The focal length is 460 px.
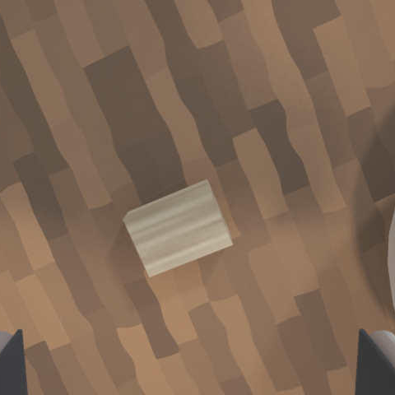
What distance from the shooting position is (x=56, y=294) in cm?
23.1

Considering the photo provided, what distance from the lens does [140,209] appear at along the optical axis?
8.42 inches

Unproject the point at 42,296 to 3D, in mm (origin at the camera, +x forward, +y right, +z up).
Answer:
(232, -78, -50)

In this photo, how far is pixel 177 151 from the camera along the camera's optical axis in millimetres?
217

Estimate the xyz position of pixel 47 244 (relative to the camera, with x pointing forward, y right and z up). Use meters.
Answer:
(0.226, -0.075, -0.024)

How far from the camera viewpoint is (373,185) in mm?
218

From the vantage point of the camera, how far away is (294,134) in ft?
0.703

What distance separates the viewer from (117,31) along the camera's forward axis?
8.14 inches

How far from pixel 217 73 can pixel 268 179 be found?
5.4 centimetres

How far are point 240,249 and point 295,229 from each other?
0.091 ft

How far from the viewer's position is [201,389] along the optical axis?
0.787 ft

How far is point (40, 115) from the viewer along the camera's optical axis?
0.214 m

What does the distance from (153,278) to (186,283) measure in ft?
0.054

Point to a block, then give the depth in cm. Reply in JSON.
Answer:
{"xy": [177, 228], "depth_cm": 20.7}

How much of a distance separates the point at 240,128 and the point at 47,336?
14.4cm
